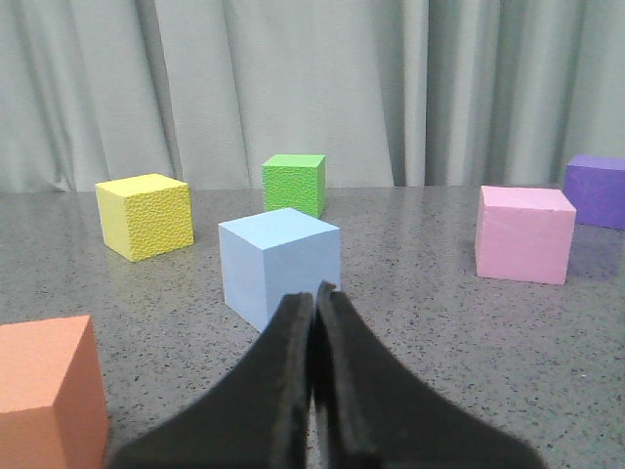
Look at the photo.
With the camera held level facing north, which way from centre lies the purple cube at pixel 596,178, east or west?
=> east
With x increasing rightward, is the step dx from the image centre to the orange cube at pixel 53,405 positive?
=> no
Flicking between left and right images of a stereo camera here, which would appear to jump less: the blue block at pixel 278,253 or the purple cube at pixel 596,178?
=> the purple cube
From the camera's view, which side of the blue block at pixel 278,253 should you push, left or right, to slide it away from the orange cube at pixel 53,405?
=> left
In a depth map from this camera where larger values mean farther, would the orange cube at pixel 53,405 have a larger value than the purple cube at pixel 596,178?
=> no
